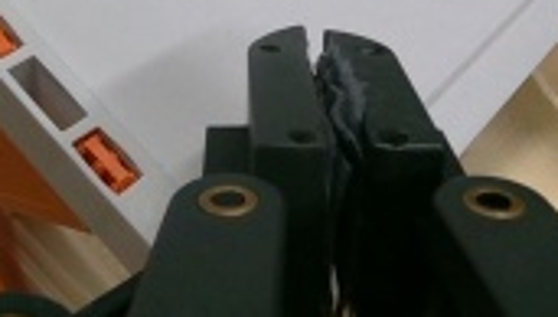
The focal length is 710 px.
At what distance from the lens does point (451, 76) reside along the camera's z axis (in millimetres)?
128

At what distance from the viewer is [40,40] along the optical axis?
103 millimetres

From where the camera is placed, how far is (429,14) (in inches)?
5.28

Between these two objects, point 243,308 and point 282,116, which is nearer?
point 243,308

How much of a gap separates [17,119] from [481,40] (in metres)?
0.086

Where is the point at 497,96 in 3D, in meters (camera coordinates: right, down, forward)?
(0.039, -0.011, 0.128)

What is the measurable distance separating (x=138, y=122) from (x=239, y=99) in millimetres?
15

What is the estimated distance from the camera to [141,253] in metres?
0.098

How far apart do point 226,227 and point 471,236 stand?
0.023 meters

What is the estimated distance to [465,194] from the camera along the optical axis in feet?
0.243

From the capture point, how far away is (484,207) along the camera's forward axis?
0.246 ft

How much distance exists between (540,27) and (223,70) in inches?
2.67

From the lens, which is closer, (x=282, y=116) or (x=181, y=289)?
(x=181, y=289)

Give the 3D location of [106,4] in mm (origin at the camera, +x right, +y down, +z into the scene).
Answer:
(-28, -25, 112)

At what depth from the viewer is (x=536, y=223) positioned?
7.0 cm

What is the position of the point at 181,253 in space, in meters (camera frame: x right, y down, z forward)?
(-0.009, 0.008, 0.065)

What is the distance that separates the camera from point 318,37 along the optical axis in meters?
0.121

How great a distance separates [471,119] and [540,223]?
0.184 ft

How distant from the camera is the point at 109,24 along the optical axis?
11.0 cm
